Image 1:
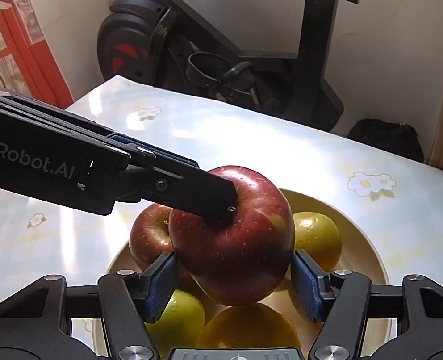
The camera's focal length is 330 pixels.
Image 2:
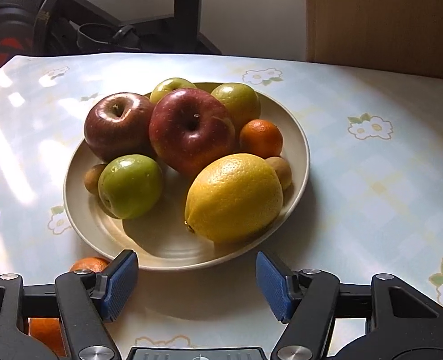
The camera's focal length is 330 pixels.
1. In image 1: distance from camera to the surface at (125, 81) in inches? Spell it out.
twenty-three inches
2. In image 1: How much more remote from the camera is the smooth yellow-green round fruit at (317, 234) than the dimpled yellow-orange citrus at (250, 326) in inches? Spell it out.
two inches
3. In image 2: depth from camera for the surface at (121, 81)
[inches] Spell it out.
sixteen inches
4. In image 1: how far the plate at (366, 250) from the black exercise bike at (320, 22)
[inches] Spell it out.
twenty-one inches
